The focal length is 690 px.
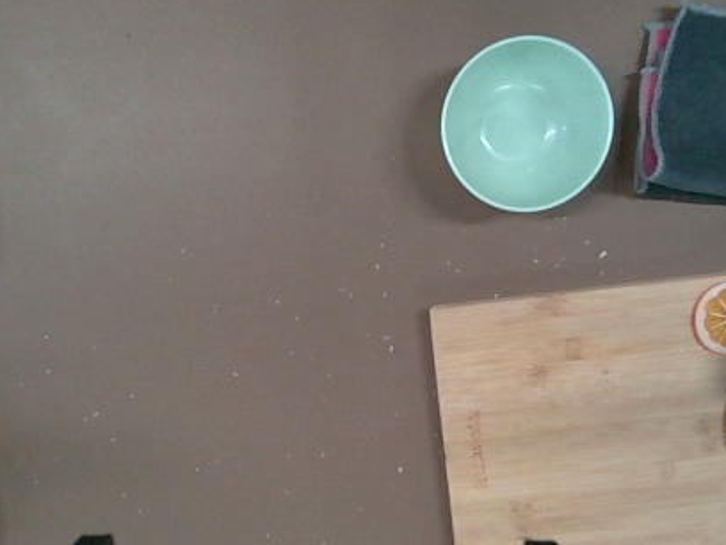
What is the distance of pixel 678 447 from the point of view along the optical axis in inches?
21.68

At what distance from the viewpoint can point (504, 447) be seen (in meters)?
0.556

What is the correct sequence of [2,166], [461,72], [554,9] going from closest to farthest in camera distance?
[461,72] → [554,9] → [2,166]

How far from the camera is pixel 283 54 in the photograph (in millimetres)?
542

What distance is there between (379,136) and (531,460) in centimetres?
28.9

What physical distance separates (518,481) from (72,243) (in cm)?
41.7

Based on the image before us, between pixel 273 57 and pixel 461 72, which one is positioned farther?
pixel 273 57

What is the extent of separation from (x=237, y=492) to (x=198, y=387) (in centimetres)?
9.8

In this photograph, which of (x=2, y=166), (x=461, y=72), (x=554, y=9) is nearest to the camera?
(x=461, y=72)

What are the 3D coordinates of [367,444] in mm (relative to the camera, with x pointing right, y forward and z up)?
(4, 576, -145)

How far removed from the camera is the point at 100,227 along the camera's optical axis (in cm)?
56.6

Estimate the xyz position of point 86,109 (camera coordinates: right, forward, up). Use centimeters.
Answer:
(-22.0, 55.5, 12.9)

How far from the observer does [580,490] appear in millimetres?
558

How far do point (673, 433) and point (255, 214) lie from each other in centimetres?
38.2

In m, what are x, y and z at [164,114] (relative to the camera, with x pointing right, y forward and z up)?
(-0.157, 0.552, 0.124)

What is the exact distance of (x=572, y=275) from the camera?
550 millimetres

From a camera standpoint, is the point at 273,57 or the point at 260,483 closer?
the point at 273,57

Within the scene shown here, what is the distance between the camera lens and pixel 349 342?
56.7 centimetres

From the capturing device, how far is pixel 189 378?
577 mm

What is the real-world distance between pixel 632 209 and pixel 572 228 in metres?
0.049

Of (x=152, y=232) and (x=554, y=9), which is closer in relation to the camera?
(x=554, y=9)

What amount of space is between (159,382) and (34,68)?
270 mm

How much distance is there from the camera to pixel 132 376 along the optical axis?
58.0cm
